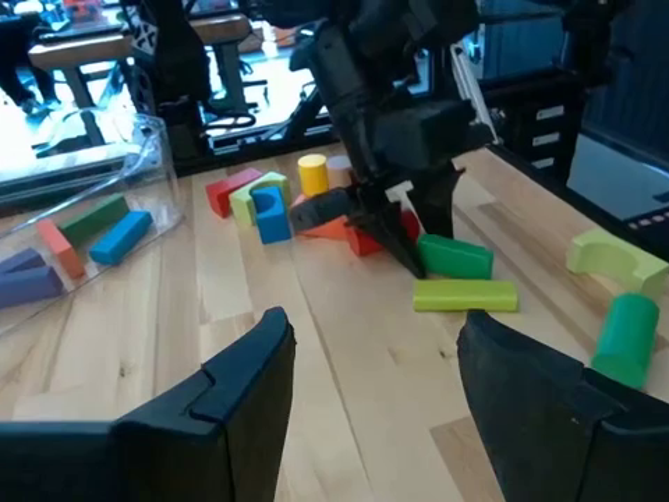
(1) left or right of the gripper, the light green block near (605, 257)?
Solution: right
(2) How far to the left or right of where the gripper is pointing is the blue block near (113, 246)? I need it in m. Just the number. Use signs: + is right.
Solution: -0.226
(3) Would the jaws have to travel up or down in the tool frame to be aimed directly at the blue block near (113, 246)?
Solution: down
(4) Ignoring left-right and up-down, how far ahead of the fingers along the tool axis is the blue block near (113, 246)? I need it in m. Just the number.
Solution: 0.319
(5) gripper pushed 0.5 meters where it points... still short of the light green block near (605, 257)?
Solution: no
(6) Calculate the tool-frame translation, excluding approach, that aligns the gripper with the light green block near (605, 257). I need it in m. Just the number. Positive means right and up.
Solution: (0.198, -0.063)
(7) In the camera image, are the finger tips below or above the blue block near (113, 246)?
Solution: below
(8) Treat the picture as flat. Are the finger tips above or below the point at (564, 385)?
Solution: above
